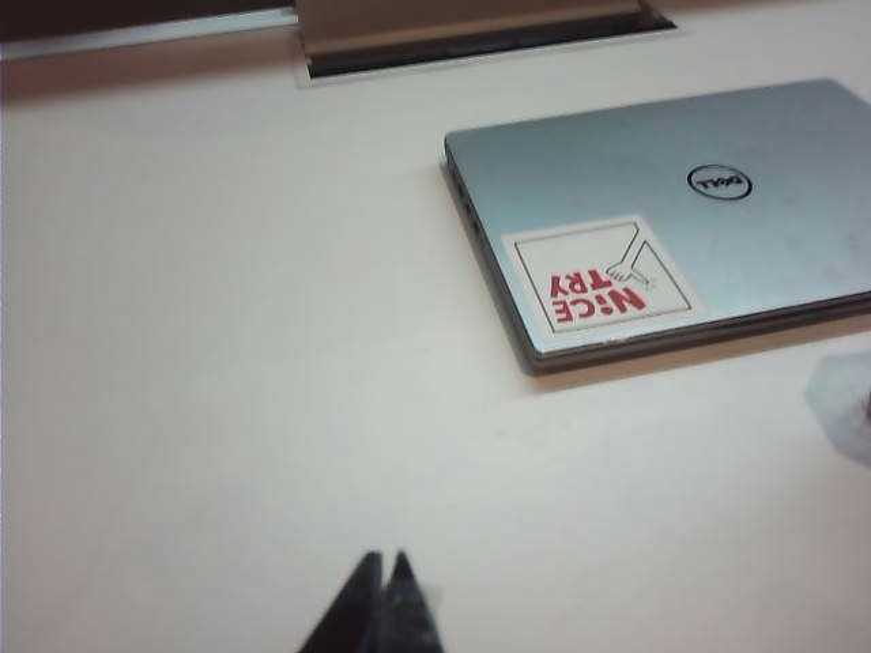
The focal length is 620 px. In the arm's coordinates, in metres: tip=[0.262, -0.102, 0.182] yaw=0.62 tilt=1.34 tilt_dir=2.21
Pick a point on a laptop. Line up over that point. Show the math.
Laptop: pixel (679, 204)
Where the gripper would land: below the picture
Error right in the picture ≈ 0.146 m
Error up in the picture ≈ 0.300 m
Picture right, in the arm's axes = (cos(yaw), sin(yaw)) = (cos(0.62), sin(0.62)) = (0.814, 0.581)
Picture up, in the arm's axes = (-sin(yaw), cos(yaw)) = (-0.581, 0.814)
Move = error right × picture right + error up × picture up = 0.146 × (0.814, 0.581) + 0.300 × (-0.581, 0.814) = (-0.055, 0.329) m
New position = tip + move = (0.262, -0.102) + (-0.055, 0.329) = (0.207, 0.227) m
Distance to move = √((-0.055)² + 0.329²) = 0.334 m
Lined up already (within 0.02 m)? 0.334 ≥ 0.02, so no
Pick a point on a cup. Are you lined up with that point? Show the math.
Cup: pixel (844, 410)
Where the gripper would land: below the picture
Error right in the picture ≈ 0.195 m
Error up in the picture ≈ 0.158 m
Picture right, in the arm's axes = (cos(yaw), sin(yaw)) = (cos(0.62), sin(0.62)) = (0.814, 0.581)
Picture up, in the arm's axes = (-sin(yaw), cos(yaw)) = (-0.581, 0.814)
Move = error right × picture right + error up × picture up = 0.195 × (0.814, 0.581) + 0.158 × (-0.581, 0.814) = (0.067, 0.242) m
New position = tip + move = (0.262, -0.102) + (0.067, 0.242) = (0.329, 0.140) m
Distance to move = √(0.067² + 0.242²) = 0.251 m
Lined up (within 0.02 m)? 0.251 ≥ 0.02, so no
